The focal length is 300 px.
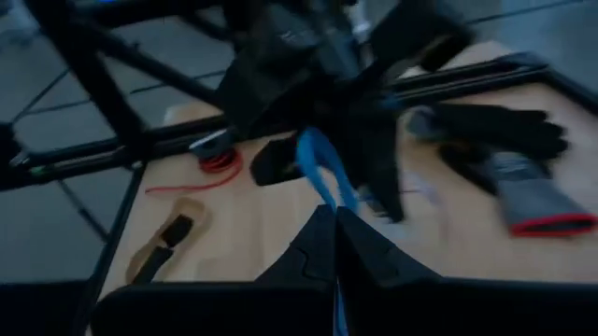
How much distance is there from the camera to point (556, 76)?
52.0 cm

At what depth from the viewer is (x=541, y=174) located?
374 millimetres

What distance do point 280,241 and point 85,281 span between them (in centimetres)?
25.2

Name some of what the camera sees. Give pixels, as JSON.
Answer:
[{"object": "blue rubber band", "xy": [326, 190]}]

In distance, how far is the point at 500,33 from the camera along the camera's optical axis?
90.50 inches

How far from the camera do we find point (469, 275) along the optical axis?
0.314 m

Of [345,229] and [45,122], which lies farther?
[45,122]

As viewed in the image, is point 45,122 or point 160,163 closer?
point 160,163

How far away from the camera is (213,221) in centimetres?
42.0

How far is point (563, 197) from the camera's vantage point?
336 millimetres

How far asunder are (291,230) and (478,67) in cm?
47.8

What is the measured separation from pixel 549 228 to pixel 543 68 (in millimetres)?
363

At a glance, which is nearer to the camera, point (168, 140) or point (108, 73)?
point (108, 73)

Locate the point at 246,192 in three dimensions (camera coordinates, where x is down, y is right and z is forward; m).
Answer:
(0.034, -0.081, 0.450)

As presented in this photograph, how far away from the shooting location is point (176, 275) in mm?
366

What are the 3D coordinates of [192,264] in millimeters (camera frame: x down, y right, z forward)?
(117, -134, 375)

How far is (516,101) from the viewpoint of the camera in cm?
51.4

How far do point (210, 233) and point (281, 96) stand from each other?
283 mm
